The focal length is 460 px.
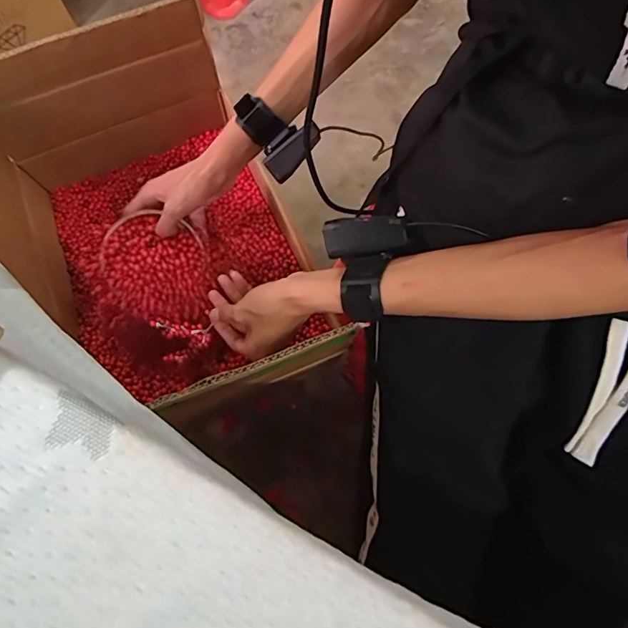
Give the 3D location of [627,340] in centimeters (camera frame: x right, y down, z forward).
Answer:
(25.1, 1.9, 38.0)

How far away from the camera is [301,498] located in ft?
2.75

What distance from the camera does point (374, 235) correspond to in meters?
0.38

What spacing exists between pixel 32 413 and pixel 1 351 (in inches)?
1.52

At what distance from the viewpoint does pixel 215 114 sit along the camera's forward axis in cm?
68.2

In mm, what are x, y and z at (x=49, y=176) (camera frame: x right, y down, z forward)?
(-395, -206, 650)

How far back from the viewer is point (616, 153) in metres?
0.31

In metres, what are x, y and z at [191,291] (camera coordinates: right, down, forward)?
(-0.138, -0.027, 0.511)

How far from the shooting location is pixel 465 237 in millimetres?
366

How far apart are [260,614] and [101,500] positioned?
0.09m

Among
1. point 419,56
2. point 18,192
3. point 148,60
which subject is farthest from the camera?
point 419,56

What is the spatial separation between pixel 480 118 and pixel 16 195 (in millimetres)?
607

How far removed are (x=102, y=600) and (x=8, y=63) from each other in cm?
53.5

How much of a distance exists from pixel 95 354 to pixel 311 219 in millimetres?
566

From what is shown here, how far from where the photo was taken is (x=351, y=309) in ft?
1.28

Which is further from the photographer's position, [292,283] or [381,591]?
[292,283]

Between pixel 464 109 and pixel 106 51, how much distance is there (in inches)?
16.88

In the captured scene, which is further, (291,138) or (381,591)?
(291,138)

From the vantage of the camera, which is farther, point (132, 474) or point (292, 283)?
point (292, 283)

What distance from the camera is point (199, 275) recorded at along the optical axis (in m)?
0.51

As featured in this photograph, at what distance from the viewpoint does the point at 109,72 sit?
1.764 feet

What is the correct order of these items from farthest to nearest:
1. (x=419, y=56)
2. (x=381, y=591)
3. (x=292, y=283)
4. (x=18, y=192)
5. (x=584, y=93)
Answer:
(x=419, y=56) → (x=18, y=192) → (x=292, y=283) → (x=584, y=93) → (x=381, y=591)

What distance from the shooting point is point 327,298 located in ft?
1.31
